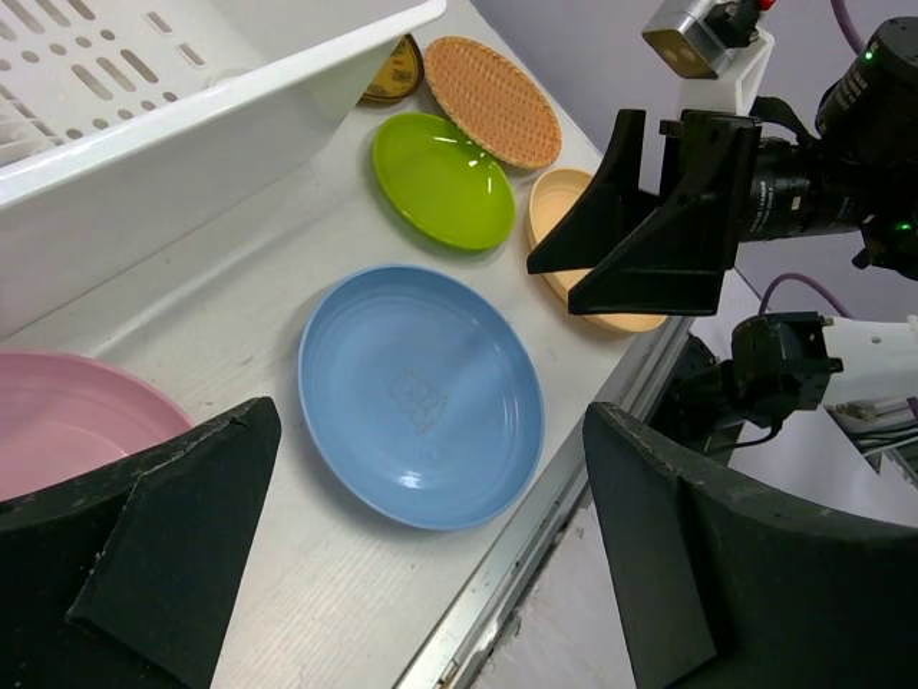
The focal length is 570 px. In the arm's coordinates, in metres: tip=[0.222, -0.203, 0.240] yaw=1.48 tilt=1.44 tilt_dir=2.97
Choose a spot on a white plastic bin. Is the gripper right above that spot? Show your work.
White plastic bin: at (211, 72)
Where the gripper would land: (232, 554)
Offset right in the image ≈ -0.091 m
Offset up in the image ≈ 0.335 m
Image right, in the arm's axes = (cos(yaw), sin(yaw)) = (cos(1.48), sin(1.48)) = (0.091, 0.996)
Image up, in the arm's axes = (-sin(yaw), cos(yaw)) = (-0.996, 0.091)
Move = offset right · image right + offset up · image up = -0.091 · (0.091, 0.996) + 0.335 · (-0.996, 0.091) = (-0.342, -0.060) m
New position = tip + move = (0.222, -0.203) + (-0.342, -0.060) = (-0.120, -0.263) m
Distance to move = √((-0.342)² + (-0.060)²) = 0.347 m
Lined up (within 0.02 m)? 0.347 ≥ 0.02, so no
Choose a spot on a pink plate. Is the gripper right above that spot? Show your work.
Pink plate: at (75, 415)
Where the gripper would land: (232, 554)
Offset right in the image ≈ -0.098 m
Offset up in the image ≈ 0.061 m
Image right, in the arm's axes = (cos(yaw), sin(yaw)) = (cos(1.48), sin(1.48)) = (0.091, 0.996)
Image up, in the arm's axes = (-sin(yaw), cos(yaw)) = (-0.996, 0.091)
Move = offset right · image right + offset up · image up = -0.098 · (0.091, 0.996) + 0.061 · (-0.996, 0.091) = (-0.070, -0.092) m
New position = tip + move = (0.222, -0.203) + (-0.070, -0.092) = (0.152, -0.295) m
Distance to move = √((-0.070)² + (-0.092)²) = 0.116 m
Lined up (within 0.02 m)? 0.116 ≥ 0.02, so no
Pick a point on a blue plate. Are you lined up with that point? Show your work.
Blue plate: at (422, 398)
Where the gripper would land: (232, 554)
Offset right in the image ≈ 0.115 m
Offset up in the image ≈ 0.125 m
Image right, in the arm's axes = (cos(yaw), sin(yaw)) = (cos(1.48), sin(1.48)) = (0.091, 0.996)
Image up, in the arm's axes = (-sin(yaw), cos(yaw)) = (-0.996, 0.091)
Move = offset right · image right + offset up · image up = 0.115 · (0.091, 0.996) + 0.125 · (-0.996, 0.091) = (-0.114, 0.126) m
New position = tip + move = (0.222, -0.203) + (-0.114, 0.126) = (0.108, -0.077) m
Distance to move = √((-0.114)² + 0.126²) = 0.170 m
Lined up (within 0.02 m)? 0.170 ≥ 0.02, so no
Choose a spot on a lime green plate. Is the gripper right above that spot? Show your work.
Lime green plate: at (451, 190)
Where the gripper would land: (232, 554)
Offset right in the image ≈ 0.131 m
Offset up in the image ≈ 0.340 m
Image right, in the arm's axes = (cos(yaw), sin(yaw)) = (cos(1.48), sin(1.48)) = (0.091, 0.996)
Image up, in the arm's axes = (-sin(yaw), cos(yaw)) = (-0.996, 0.091)
Move = offset right · image right + offset up · image up = 0.131 · (0.091, 0.996) + 0.340 · (-0.996, 0.091) = (-0.327, 0.161) m
New position = tip + move = (0.222, -0.203) + (-0.327, 0.161) = (-0.105, -0.042) m
Distance to move = √((-0.327)² + 0.161²) = 0.364 m
Lined up (within 0.02 m)? 0.364 ≥ 0.02, so no
